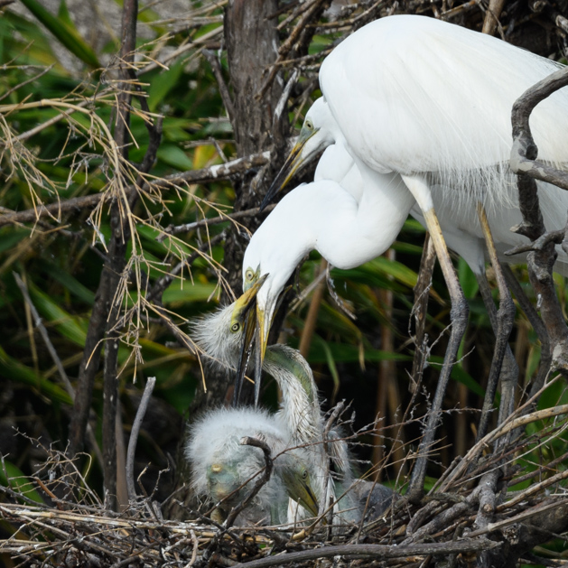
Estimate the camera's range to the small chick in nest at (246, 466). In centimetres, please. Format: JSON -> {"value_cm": 152.6}
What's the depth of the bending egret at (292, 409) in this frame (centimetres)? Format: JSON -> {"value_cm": 158.5}
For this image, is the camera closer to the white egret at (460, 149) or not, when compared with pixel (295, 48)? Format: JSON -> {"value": true}
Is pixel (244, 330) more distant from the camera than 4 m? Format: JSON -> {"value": false}
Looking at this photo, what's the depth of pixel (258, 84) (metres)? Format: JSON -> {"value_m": 1.711}
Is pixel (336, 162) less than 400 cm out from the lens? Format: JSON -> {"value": true}
